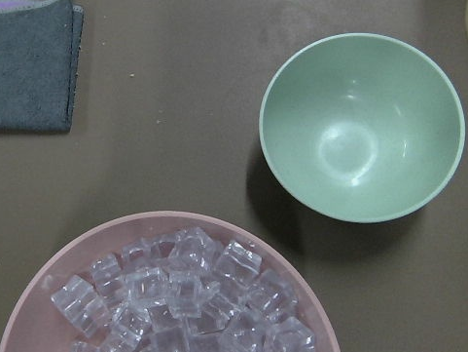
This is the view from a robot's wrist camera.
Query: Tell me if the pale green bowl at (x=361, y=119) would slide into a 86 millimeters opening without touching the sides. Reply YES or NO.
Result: NO
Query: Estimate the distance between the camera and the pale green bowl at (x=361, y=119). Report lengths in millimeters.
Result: Roughly 359 millimeters
